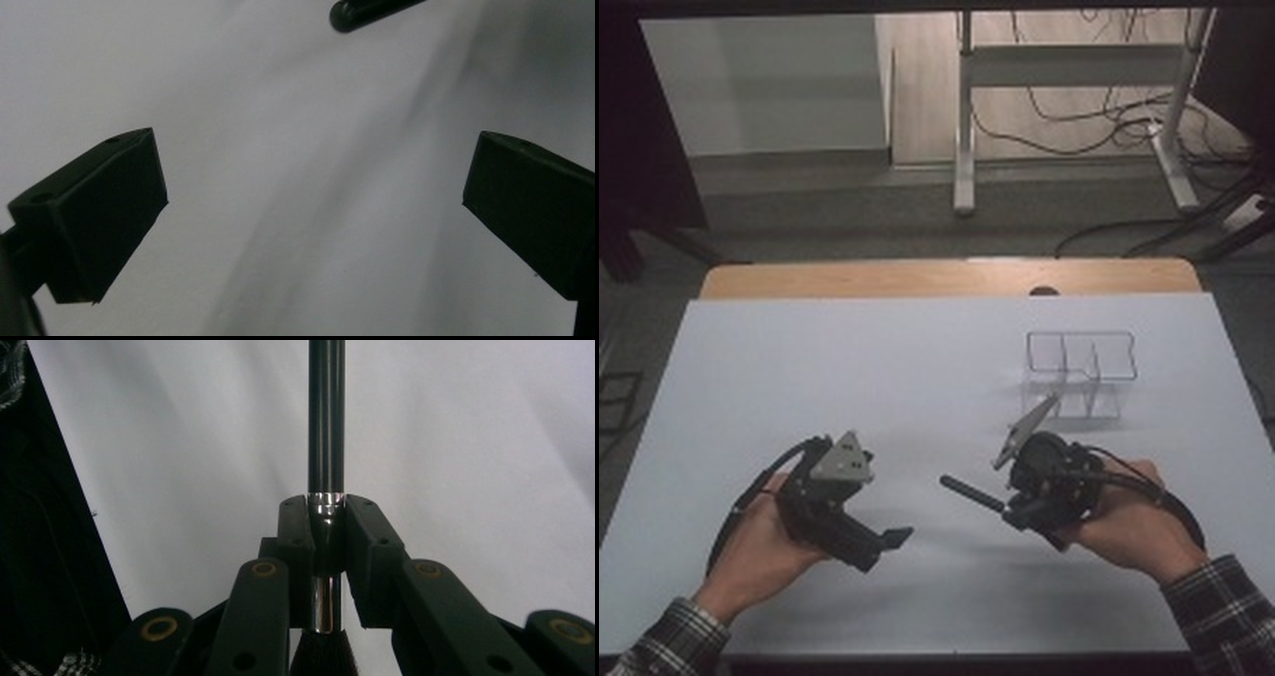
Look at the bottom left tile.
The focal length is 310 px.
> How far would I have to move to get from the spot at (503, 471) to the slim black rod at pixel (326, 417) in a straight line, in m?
About 0.131 m.
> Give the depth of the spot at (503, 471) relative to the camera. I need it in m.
I'd say 0.167 m.
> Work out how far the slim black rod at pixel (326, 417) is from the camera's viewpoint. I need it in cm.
9.0 cm, roughly.
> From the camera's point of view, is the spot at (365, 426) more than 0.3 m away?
No.
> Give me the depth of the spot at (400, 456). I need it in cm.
Roughly 17.2 cm from the viewpoint.
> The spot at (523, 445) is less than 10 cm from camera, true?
No.
